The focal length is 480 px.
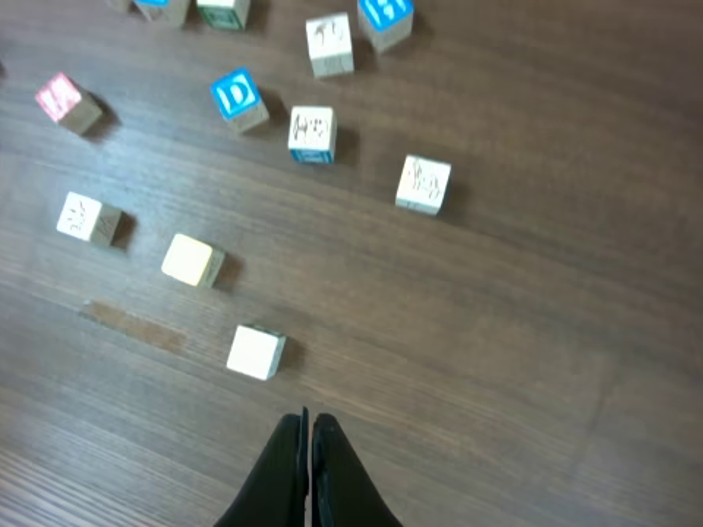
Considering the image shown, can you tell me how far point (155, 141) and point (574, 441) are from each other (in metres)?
0.379

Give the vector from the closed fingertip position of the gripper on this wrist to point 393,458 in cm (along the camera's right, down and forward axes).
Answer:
(3.7, 10.3, 24.3)

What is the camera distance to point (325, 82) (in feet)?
1.200

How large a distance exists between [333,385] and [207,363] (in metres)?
0.096

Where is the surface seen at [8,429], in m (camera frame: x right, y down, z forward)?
(-0.275, 0.133, 0.354)

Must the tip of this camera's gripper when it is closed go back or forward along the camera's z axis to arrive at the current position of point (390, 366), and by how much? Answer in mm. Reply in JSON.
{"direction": "forward", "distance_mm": 249}

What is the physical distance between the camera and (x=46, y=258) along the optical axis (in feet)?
1.200

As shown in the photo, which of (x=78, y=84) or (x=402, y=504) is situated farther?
(x=78, y=84)

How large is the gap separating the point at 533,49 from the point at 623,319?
0.203 m

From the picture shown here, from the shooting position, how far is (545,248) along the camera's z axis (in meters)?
0.346

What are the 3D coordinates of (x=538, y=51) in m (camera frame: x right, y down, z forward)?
(0.136, -0.155, 0.359)

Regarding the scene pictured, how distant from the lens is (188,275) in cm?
32.7

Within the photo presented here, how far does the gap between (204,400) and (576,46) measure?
0.378 m

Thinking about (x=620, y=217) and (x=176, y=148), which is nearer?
(x=620, y=217)

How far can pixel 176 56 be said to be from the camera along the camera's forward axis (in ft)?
1.232

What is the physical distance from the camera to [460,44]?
1.189ft

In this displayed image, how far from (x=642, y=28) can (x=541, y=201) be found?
14.4 centimetres

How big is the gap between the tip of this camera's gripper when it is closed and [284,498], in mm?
33

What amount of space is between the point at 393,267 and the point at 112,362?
229 mm

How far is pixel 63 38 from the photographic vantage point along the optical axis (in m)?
0.383

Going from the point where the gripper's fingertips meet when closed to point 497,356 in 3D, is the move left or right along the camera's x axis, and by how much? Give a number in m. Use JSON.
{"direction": "right", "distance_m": 0.109}

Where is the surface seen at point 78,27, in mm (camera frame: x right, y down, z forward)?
(-234, -203, 383)

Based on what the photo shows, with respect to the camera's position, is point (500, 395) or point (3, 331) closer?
point (500, 395)

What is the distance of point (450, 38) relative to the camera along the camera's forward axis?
0.363 meters

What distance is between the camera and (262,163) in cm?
36.3
